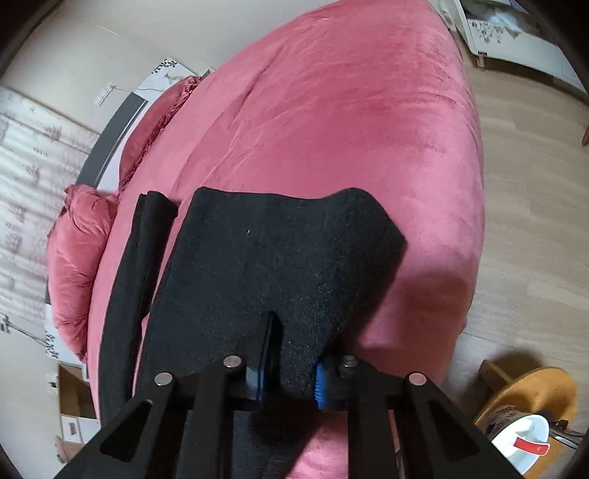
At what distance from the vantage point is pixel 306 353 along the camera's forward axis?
0.280 ft

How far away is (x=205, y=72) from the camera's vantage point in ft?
4.894

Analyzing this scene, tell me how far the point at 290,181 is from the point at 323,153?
33 millimetres

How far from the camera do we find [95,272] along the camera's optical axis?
943 mm

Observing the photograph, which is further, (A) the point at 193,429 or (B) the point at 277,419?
(B) the point at 277,419

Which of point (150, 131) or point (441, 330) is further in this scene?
point (150, 131)

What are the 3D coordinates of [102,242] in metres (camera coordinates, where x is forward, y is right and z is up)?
(0.924, -1.022, 0.082)

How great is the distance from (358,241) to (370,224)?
0.44 inches

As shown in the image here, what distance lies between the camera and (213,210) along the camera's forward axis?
18.4 cm

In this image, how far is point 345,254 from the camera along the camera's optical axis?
0.095 meters

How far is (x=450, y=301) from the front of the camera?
9.0cm

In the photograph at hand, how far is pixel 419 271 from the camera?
0.315 feet

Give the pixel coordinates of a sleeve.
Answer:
[128, 265]

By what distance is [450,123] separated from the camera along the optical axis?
0.104m

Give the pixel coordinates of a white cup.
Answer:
[526, 435]

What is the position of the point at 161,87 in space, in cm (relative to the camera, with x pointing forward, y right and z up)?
(146.4, -124.2, 163.7)

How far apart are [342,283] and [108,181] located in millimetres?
2139

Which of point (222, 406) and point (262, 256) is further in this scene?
point (262, 256)
